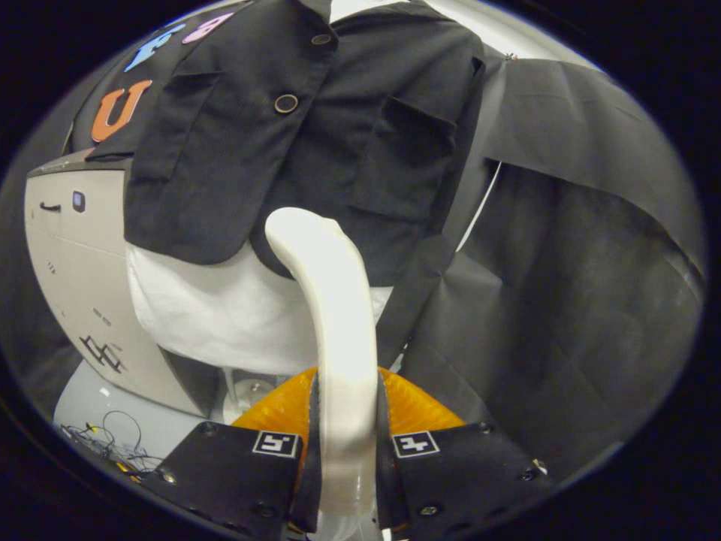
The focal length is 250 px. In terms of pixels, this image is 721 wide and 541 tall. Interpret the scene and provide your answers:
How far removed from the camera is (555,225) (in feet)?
1.688

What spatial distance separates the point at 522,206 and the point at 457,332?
0.538 m

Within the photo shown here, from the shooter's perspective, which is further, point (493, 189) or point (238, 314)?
point (493, 189)

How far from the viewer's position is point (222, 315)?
0.244 m

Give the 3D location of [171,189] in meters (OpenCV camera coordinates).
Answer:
(-0.185, -0.095, 0.178)

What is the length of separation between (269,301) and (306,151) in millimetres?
182

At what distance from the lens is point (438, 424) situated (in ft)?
0.245

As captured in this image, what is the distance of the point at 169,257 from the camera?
20.3 centimetres

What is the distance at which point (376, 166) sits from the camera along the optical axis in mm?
230

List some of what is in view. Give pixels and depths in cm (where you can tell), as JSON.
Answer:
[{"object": "white garment", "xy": [217, 308], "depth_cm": 23.9}, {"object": "cream-white garment steamer", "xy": [330, 300], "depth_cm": 11.5}, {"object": "thin white cord", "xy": [483, 202]}, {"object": "black buttoned jacket", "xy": [285, 136], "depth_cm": 18.5}]

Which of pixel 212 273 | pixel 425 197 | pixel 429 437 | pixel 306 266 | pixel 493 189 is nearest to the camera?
pixel 429 437

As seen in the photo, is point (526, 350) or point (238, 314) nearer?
point (238, 314)

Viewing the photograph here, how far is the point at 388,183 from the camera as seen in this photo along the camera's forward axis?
0.246 meters

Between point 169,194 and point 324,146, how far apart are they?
16.4 centimetres

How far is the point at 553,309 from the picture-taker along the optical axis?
0.500 metres

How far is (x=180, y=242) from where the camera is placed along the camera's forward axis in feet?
0.638

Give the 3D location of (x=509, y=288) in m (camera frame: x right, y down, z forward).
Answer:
(0.465, 0.060, 0.665)

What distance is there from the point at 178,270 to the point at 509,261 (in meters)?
0.808
